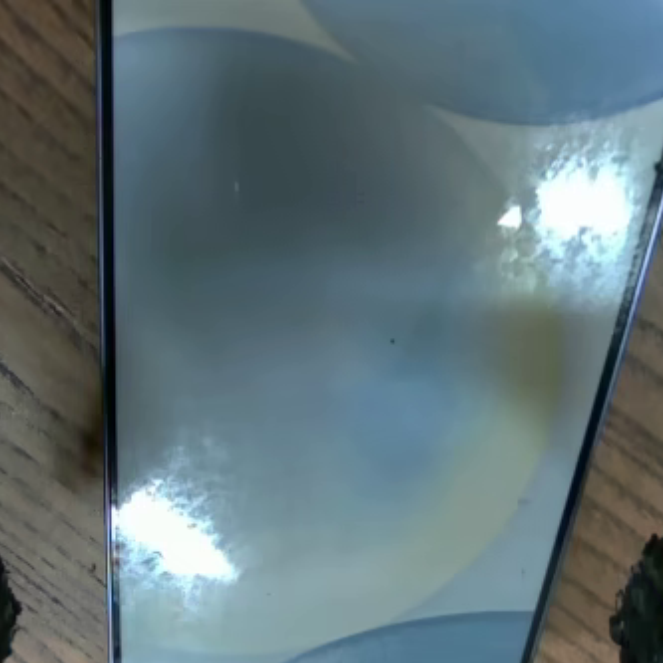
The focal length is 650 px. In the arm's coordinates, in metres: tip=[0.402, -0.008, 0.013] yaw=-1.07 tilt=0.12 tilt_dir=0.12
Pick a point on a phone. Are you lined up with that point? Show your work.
Phone: at (391, 160)
Going straight down, the gripper lands at: (319, 540)
Offset right in the picture ≈ 0.009 m
Offset up in the picture ≈ 0.060 m
Picture right, in the arm's axes = (cos(yaw), sin(yaw)) = (cos(-1.07), sin(-1.07)) = (0.480, -0.877)
Picture up, in the arm's axes = (-sin(yaw), cos(yaw)) = (0.877, 0.480)
Move = offset right · picture right + offset up · picture up = 0.009 · (0.480, -0.877) + 0.060 · (0.877, 0.480) = (0.057, 0.021) m
Target = tip + move = (0.402, -0.008) + (0.057, 0.021) = (0.459, 0.013) m
Distance to move = √(0.057² + 0.021²) = 0.061 m
Lined up (within 0.02 m)? 0.061 ≥ 0.02, so no
